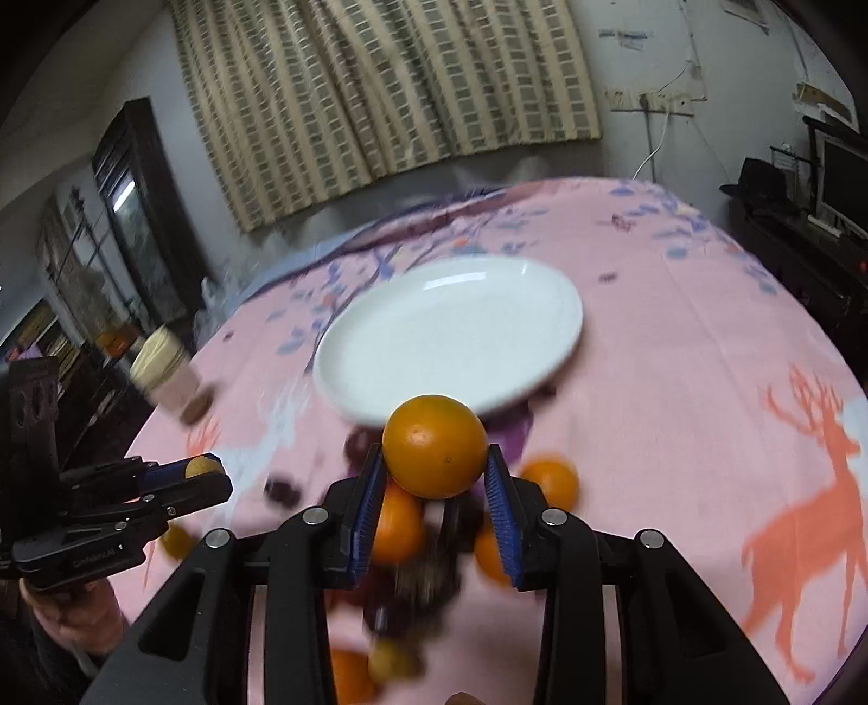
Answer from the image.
Considering the location of the white plate near column 477, row 331, what displacement along the camera's left/right, up/down and forward/back would the orange fruit near column 435, row 444 need to reach it? I need it in cm. -> 4.1 cm right, then 6.1 cm up, then 22.0 cm forward.
Is the orange fruit near column 435, row 444 too wide for gripper fingers that max out at 2 cm? True or false? -> True.
